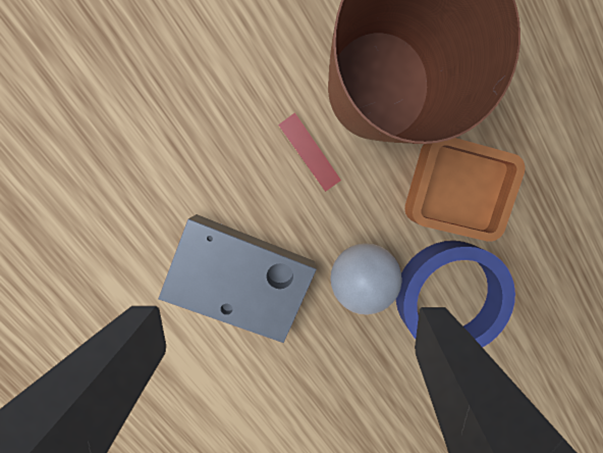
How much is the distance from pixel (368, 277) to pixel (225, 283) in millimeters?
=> 113
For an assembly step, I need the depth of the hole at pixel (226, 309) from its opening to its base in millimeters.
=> 8
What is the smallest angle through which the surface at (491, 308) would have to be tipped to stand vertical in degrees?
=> 0
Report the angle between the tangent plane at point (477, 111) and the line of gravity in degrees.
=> 3
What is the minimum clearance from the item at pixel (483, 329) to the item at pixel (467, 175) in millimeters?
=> 7
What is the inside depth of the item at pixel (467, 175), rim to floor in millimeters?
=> 14
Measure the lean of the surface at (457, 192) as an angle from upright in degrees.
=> 90
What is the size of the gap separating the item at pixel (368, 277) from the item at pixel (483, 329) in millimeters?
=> 10
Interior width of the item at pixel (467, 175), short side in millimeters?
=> 59
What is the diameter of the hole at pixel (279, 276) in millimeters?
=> 21
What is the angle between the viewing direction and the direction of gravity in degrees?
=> 11
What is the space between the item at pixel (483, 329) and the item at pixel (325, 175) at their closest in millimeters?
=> 95
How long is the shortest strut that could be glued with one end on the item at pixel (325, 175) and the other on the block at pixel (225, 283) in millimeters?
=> 59
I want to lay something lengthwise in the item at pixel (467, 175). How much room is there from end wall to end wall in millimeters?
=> 68
